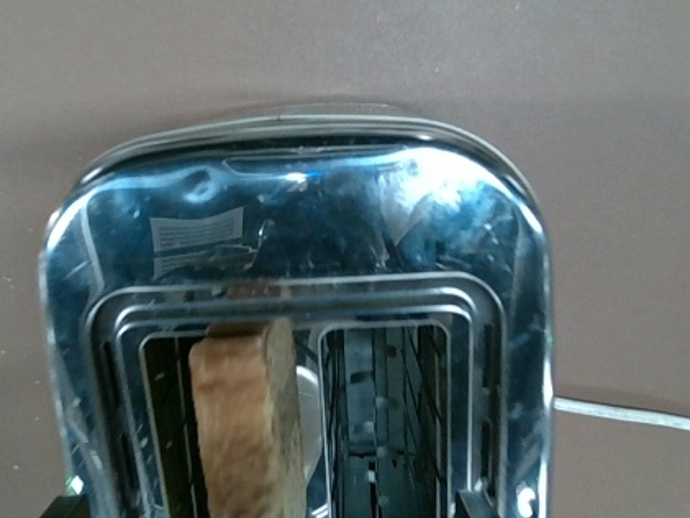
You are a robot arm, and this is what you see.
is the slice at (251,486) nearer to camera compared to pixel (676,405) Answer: Yep.
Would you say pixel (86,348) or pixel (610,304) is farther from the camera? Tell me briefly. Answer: Pixel (610,304) is more distant.
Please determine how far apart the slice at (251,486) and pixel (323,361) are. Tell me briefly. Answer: That's roughly 4.4 cm.
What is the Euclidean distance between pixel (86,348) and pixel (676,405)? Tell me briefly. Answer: My estimate is 34.9 cm.
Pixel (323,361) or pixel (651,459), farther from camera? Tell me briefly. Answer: I'd go with pixel (651,459).
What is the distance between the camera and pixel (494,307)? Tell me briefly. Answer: It's about 17.8 cm away.
